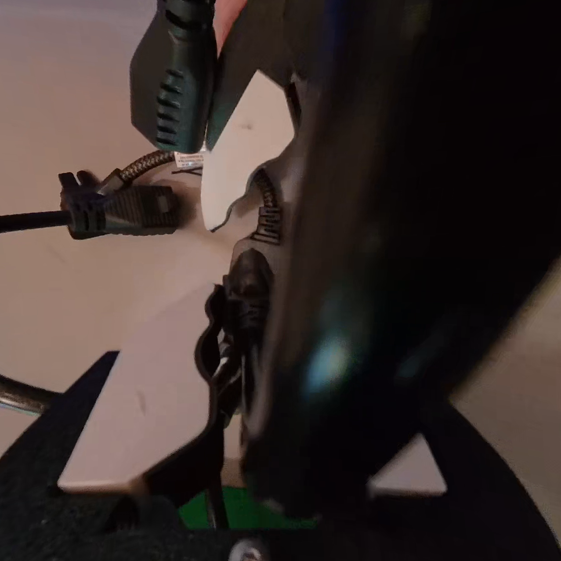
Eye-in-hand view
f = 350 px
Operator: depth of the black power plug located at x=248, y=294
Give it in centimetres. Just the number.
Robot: 12.8
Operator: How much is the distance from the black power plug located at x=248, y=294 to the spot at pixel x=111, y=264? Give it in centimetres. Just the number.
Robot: 17.7
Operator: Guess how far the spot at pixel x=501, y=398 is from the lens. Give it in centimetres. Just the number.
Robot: 26.2
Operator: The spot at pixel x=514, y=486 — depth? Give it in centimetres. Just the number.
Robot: 6.2
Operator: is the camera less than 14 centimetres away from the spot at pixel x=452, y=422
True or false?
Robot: True
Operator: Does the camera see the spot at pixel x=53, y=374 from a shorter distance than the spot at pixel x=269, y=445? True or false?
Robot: False
